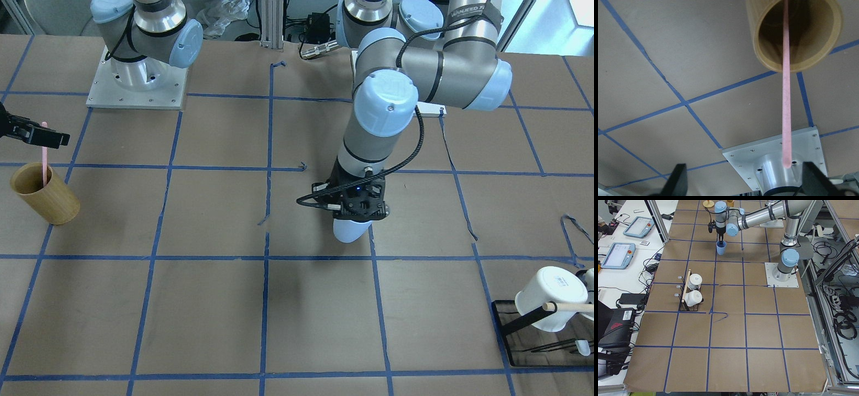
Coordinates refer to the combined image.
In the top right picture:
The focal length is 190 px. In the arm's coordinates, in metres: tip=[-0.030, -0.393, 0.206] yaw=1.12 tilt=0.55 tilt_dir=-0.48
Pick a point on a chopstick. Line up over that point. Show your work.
Chopstick: at (786, 89)
Spot straight below the gripper: (737, 55)
Gap right in the picture ≈ 0.042 m
Gap up in the picture ≈ 0.040 m (measured parallel to the ground, though from here the point appears below the landing spot)
Picture right, in the arm's axes = (cos(yaw), sin(yaw)) = (cos(1.12), sin(1.12)) = (0.436, 0.900)
Picture up, in the arm's axes = (-sin(yaw), cos(yaw)) = (-0.900, 0.436)
Move = gap right × picture right + gap up × picture up = 0.042 × (0.436, 0.900) + 0.040 × (-0.900, 0.436) = (-0.018, 0.055) m
Target = tip + move = (-0.030, -0.393) + (-0.018, 0.055) = (-0.048, -0.338) m
Length of the move = √((-0.018)² + 0.055²) = 0.058 m
Already lined up (within 0.02 m)? 0.058 ≥ 0.02, so no
